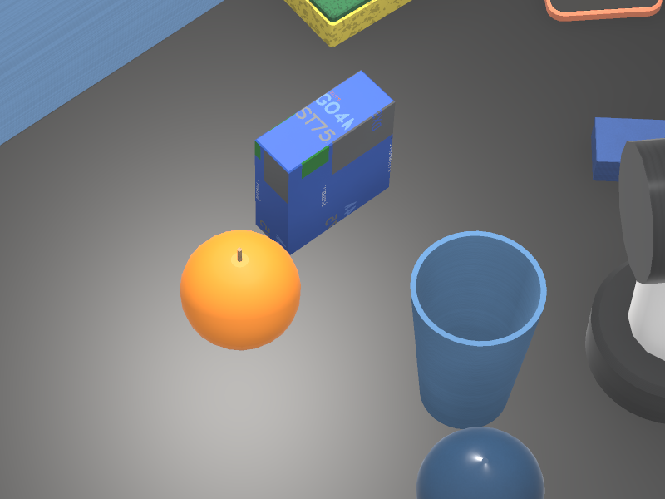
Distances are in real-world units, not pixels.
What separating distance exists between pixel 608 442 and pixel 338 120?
0.229 m

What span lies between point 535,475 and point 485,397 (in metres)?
0.059

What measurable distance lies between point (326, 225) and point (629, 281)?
177mm

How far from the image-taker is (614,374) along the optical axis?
121.9 cm

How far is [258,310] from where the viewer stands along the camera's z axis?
121.1 centimetres

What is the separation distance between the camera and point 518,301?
1.194 meters

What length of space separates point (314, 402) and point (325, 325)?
1.96 inches

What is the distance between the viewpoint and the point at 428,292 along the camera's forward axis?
1191mm

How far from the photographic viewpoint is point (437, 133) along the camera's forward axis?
4.395ft

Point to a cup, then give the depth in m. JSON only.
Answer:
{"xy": [474, 307], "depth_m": 1.220}

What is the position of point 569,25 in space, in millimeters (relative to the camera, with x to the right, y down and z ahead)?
(145, -137, 1387)

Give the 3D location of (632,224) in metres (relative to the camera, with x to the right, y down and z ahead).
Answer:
(0.152, -0.012, 1.146)

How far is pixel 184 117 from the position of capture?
1342 millimetres

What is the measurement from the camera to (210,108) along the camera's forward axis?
4.417 ft

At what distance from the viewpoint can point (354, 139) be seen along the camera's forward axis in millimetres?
1245

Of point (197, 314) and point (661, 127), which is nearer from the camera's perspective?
point (197, 314)

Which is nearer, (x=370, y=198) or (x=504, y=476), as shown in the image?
(x=504, y=476)

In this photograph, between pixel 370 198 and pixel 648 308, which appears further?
pixel 370 198
